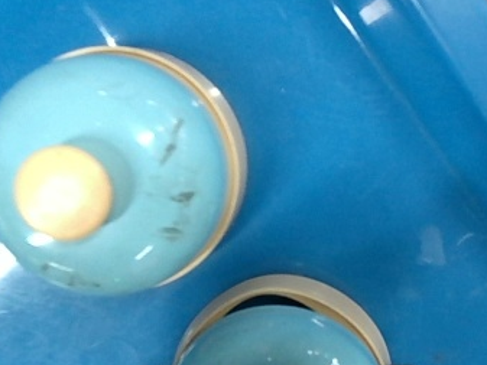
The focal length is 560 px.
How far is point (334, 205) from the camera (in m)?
0.158
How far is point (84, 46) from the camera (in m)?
0.152
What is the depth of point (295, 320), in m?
0.137
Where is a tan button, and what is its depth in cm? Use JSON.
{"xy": [61, 183], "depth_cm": 11.2}
